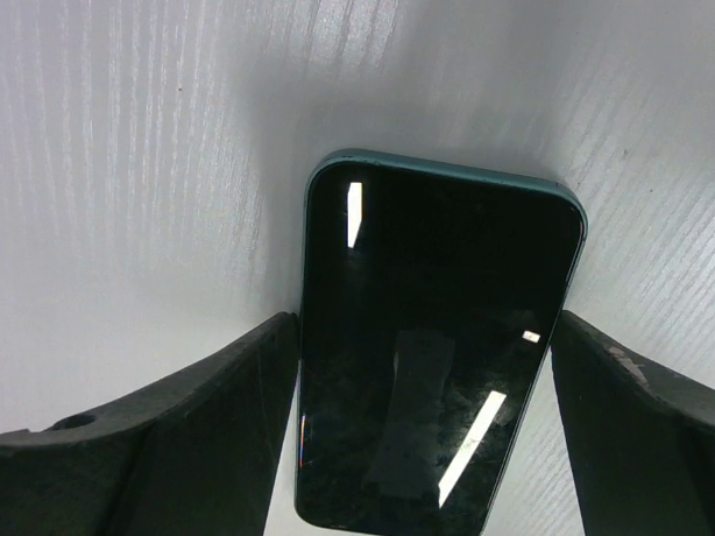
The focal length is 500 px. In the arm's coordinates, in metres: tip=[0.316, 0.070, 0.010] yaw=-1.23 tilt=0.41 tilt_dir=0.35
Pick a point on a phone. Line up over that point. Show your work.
Phone: pixel (445, 244)
Going straight down, the gripper lands at: (424, 320)
Offset right in the picture ≈ 0.006 m
Offset up in the picture ≈ 0.029 m
Picture right, in the arm's axes = (cos(yaw), sin(yaw)) = (cos(-1.23), sin(-1.23)) = (0.334, -0.942)
Picture up, in the arm's axes = (-sin(yaw), cos(yaw)) = (0.942, 0.334)
Move = offset right × picture right + offset up × picture up = 0.006 × (0.334, -0.942) + 0.029 × (0.942, 0.334) = (0.029, 0.004) m
Goal = tip + move = (0.316, 0.070) + (0.029, 0.004) = (0.345, 0.074) m
Distance to move = √(0.029² + 0.004²) = 0.029 m
Already lined up (within 0.02 m)? 0.029 ≥ 0.02, so no
